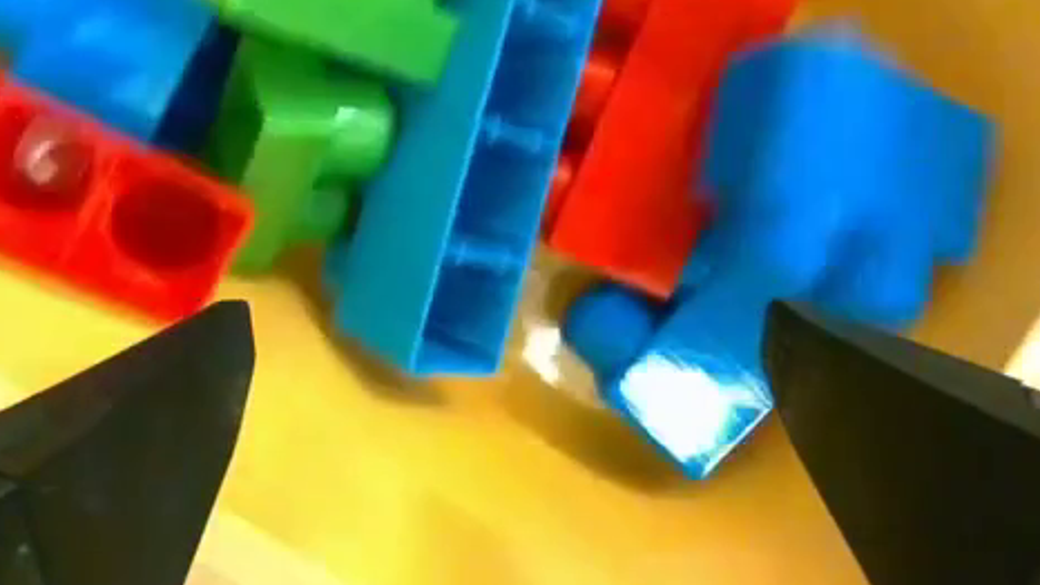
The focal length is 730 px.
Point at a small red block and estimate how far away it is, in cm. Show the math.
Pixel: (39, 184)
Endpoints: (49, 271), (114, 134)
Apparent span = √((114 - 49)² + (271 - 134)²) = 152 px
Physical span ≈ 3.4 cm
Distance from the camera = focal length · physical span / apparent span = 730 · 3.4 / 152 = 16.3 cm
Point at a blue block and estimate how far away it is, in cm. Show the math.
Pixel: (429, 262)
Endpoints: (400, 99), (559, 146)
Apparent span = √((559 - 400)² + (146 - 99)²) = 166 px
Physical span ≈ 4.3 cm
Distance from the camera = focal length · physical span / apparent span = 730 · 4.3 / 166 = 18.9 cm
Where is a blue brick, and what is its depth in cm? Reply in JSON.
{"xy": [99, 32], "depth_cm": 17.0}
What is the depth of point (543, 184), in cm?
19.1
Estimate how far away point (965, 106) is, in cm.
17.3
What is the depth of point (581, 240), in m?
0.204
